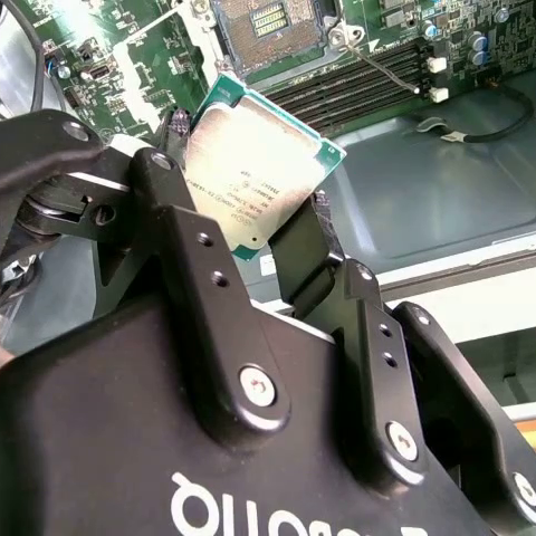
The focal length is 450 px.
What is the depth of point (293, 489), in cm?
6.6
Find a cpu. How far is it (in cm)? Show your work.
Position in the image: (258, 180)
Edge pixels: (194, 115), (297, 209)
Span in the image = √((297 − 194)² + (209 − 115)²) = 139 px
True span ≈ 4.7 cm
Distance from the camera = focal length × true span ÷ span in the image = 450 × 4.7 ÷ 139 = 15.2 cm
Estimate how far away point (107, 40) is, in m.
0.276
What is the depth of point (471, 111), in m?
0.279
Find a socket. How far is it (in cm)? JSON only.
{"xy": [269, 20], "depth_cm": 26.4}
